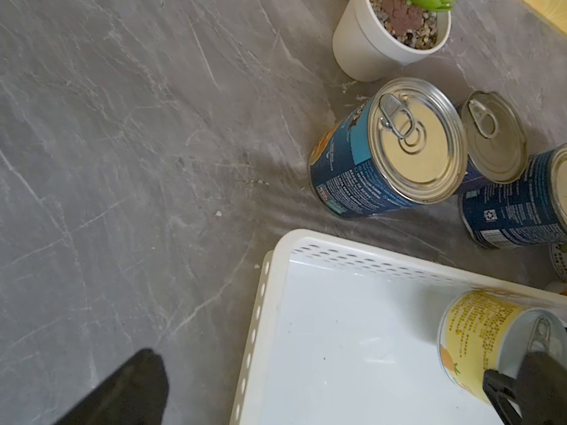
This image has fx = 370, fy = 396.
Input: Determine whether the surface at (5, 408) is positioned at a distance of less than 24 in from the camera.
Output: yes
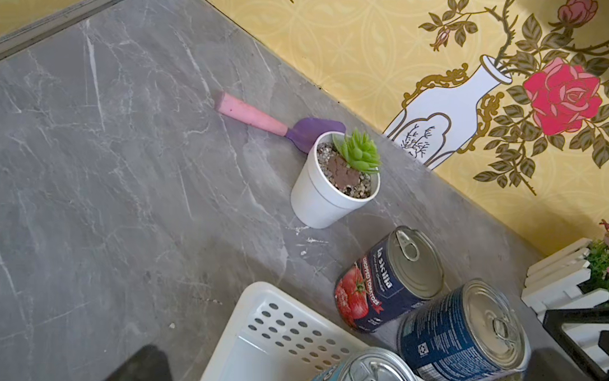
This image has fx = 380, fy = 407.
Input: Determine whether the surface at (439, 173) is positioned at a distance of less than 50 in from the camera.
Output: yes
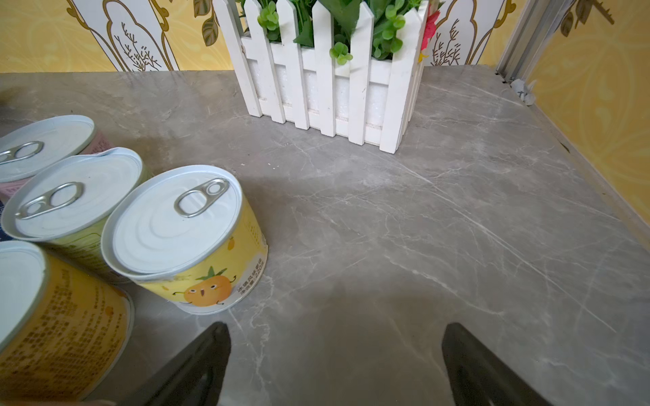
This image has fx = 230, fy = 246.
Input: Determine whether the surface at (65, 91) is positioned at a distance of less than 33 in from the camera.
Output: yes
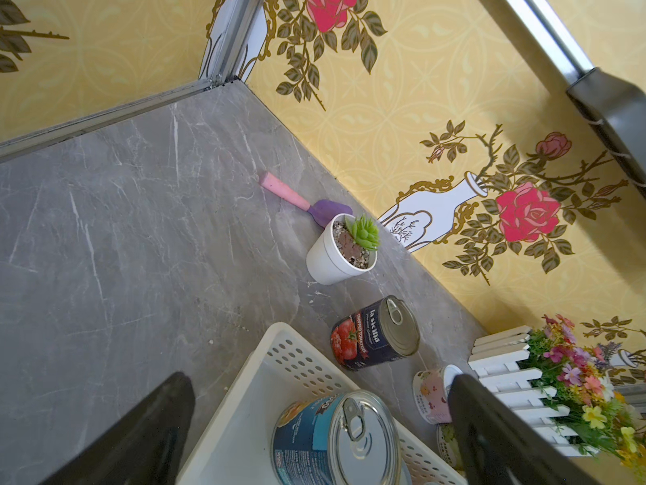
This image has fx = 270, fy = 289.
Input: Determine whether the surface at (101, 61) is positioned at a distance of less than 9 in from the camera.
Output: no
